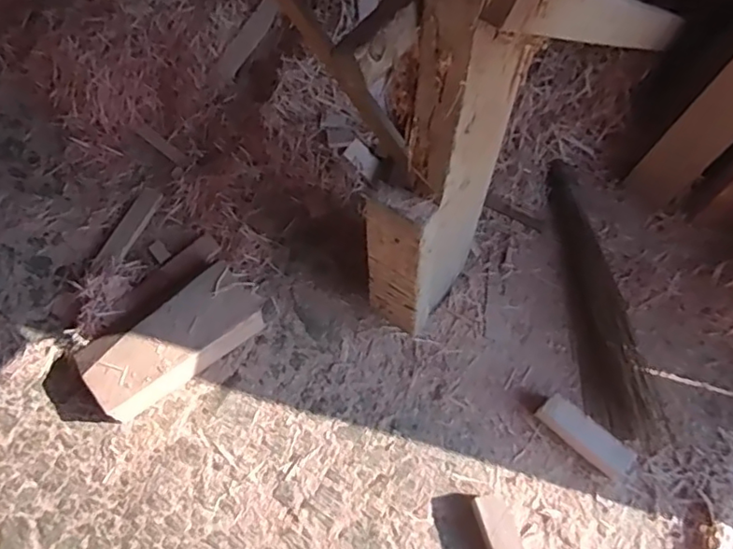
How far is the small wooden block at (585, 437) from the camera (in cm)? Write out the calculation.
Opposite edges: (543, 403), (630, 471)
Physical span: about 14.1 cm
Span in pixels = sqrt((630 - 543)^2 + (471 - 403)^2) = 110 px
Focal length: about 580 px
Depth = focal length * physical span / span in pixels = 580 * 14.1 / 110 = 74.3 cm
